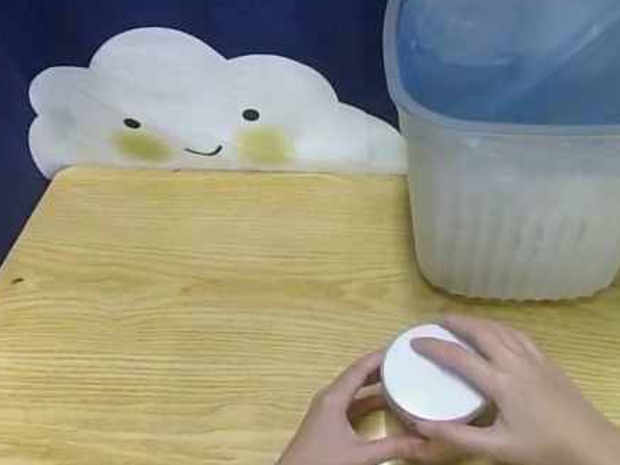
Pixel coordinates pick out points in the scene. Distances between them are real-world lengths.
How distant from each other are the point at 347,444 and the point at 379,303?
0.617 ft

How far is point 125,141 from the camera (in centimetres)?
79.4

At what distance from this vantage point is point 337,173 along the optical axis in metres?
0.818

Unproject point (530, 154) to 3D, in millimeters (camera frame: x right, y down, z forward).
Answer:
(147, -57, 445)

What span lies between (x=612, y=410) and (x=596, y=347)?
2.46 inches

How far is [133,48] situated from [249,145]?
0.596 ft

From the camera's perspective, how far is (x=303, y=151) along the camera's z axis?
79.9cm

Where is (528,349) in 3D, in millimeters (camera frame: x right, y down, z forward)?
(157, 93, 502)

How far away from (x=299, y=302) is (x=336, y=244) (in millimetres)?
83

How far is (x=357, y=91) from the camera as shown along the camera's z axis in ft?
2.335

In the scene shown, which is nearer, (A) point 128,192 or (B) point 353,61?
(B) point 353,61

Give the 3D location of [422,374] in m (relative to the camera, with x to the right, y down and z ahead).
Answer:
(0.081, 0.112, 0.510)

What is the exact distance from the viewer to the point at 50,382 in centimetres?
68.6

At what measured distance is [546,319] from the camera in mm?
666

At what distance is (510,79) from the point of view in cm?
65.4

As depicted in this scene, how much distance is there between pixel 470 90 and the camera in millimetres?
656

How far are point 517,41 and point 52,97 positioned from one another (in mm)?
503

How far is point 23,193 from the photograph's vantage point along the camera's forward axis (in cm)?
81.5

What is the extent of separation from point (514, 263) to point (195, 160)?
0.410m
